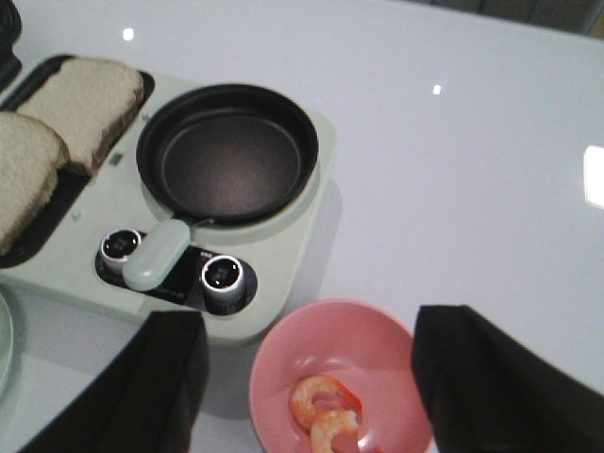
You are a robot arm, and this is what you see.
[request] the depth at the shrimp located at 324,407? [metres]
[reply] 0.352 m
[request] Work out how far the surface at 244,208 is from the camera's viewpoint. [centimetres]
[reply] 40.8 cm
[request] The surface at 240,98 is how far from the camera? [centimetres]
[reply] 47.2 cm
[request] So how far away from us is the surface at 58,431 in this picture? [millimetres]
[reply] 71 mm
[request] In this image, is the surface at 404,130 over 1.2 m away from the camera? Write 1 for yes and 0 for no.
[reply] 0
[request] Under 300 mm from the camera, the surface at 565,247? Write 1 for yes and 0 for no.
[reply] 0
